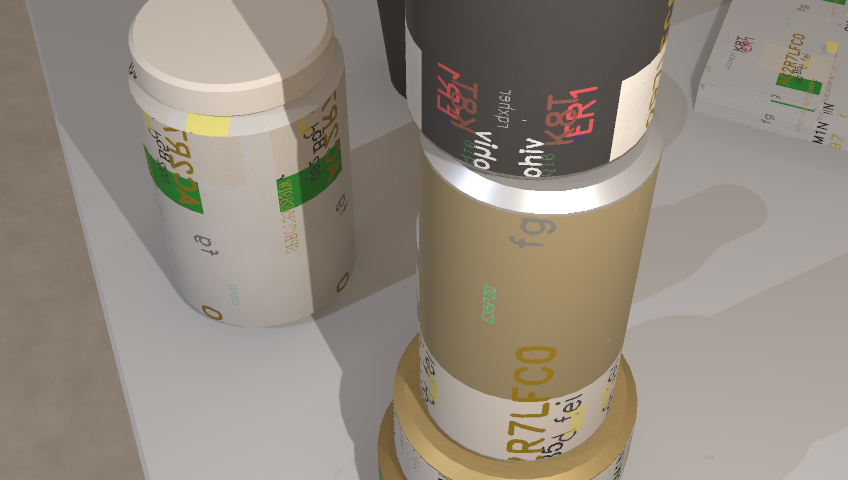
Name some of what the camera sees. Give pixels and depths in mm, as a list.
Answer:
- jar [247,152]: 426 mm

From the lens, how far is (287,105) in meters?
0.425

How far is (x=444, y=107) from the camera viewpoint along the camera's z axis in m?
0.283

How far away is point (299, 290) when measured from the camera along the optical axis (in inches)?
19.27

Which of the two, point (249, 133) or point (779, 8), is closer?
point (249, 133)

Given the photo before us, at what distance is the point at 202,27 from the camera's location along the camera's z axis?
43.2 centimetres

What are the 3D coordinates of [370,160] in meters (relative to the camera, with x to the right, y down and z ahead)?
(-0.027, -0.040, 0.581)

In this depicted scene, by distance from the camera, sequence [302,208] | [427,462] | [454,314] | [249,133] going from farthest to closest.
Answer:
[302,208], [249,133], [427,462], [454,314]

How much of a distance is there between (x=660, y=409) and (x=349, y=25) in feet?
0.983

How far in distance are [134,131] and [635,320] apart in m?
0.274

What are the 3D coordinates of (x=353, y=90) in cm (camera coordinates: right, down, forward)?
(-3.8, -8.0, 61.9)

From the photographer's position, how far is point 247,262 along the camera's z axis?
0.469 metres

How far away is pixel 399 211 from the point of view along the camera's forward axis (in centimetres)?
55.6

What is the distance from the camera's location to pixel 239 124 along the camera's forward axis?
420mm

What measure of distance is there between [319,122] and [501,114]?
173mm

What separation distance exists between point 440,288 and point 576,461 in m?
0.087

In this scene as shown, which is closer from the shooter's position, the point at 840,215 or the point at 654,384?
the point at 654,384

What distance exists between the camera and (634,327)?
1.662 ft
